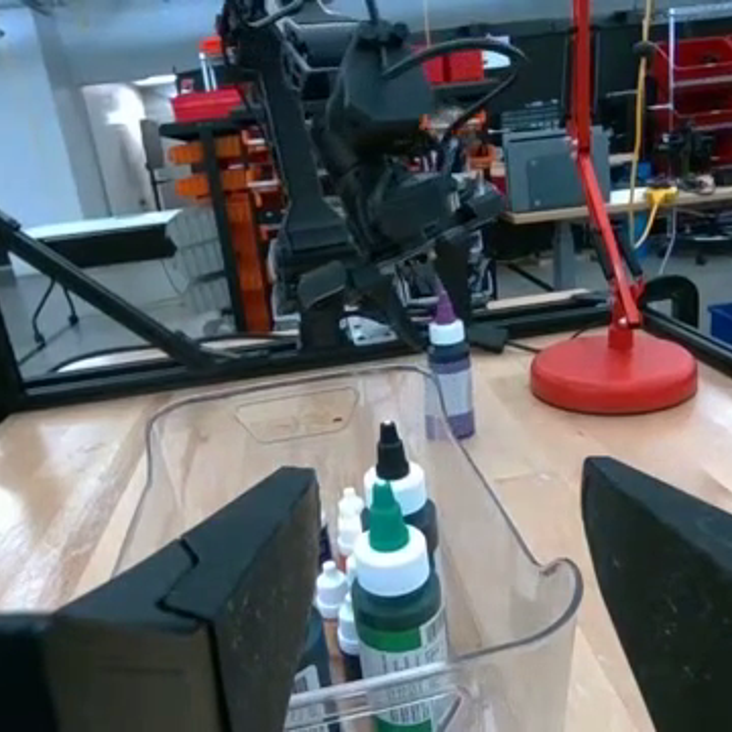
[INFO] fingertip distance (the purple-labelled bottle): 43 cm.
